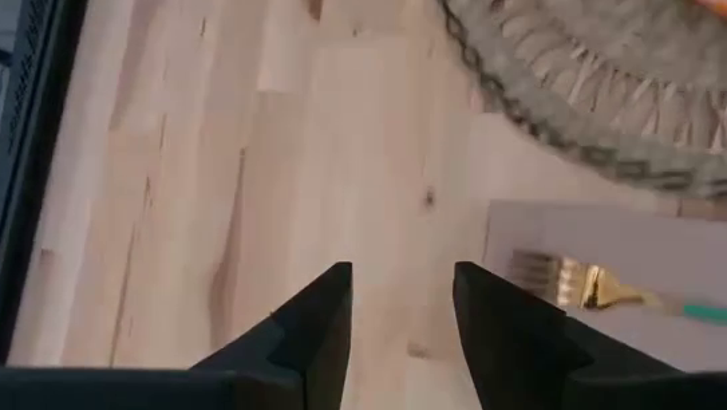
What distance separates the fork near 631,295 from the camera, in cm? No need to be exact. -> 24
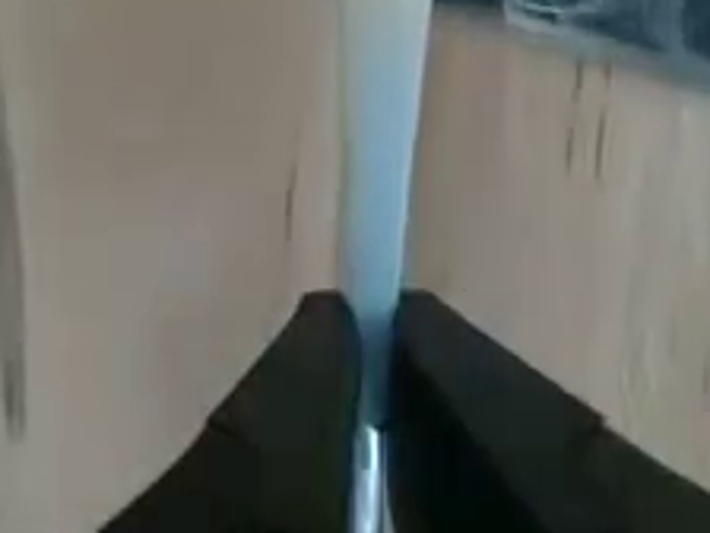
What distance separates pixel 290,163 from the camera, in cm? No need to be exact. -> 14
